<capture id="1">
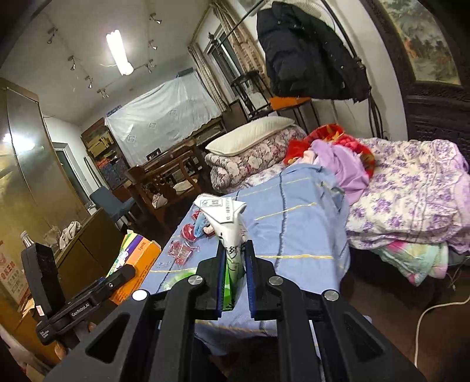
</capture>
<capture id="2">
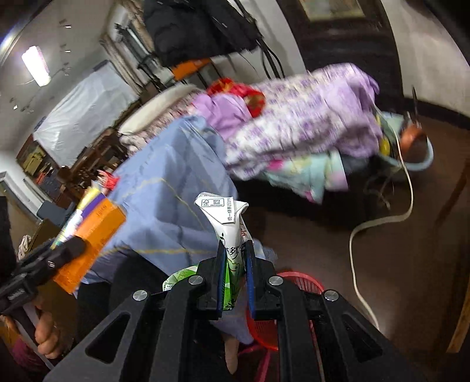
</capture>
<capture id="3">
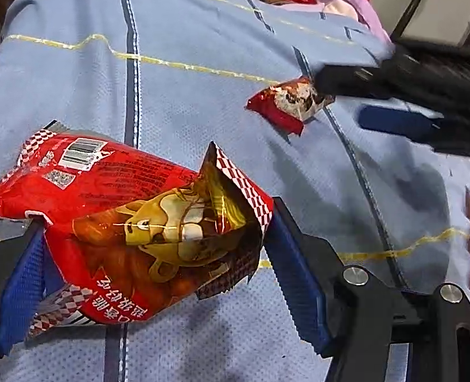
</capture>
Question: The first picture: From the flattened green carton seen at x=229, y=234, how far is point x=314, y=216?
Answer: distance from the flattened green carton seen at x=229, y=234 to point x=314, y=216 is roughly 33.1 cm

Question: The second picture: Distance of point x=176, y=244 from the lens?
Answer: Point x=176, y=244 sits 27.6 cm from the camera.

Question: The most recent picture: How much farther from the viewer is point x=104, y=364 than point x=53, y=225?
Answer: The depth gap between point x=53, y=225 and the farther point x=104, y=364 is 2.1 cm.

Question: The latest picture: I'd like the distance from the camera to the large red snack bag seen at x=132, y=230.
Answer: The large red snack bag seen at x=132, y=230 is at a depth of 10.3 cm.

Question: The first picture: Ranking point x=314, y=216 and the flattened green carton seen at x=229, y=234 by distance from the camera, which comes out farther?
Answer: Of point x=314, y=216 and the flattened green carton seen at x=229, y=234, the more remote from the camera is point x=314, y=216.

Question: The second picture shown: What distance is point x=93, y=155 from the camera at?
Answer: The estimated depth of point x=93, y=155 from the camera is 108.8 cm.

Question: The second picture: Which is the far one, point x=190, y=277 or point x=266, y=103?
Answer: Comparing point x=266, y=103 and point x=190, y=277, the more distant object is point x=266, y=103.

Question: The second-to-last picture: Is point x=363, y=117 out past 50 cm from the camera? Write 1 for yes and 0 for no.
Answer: 0

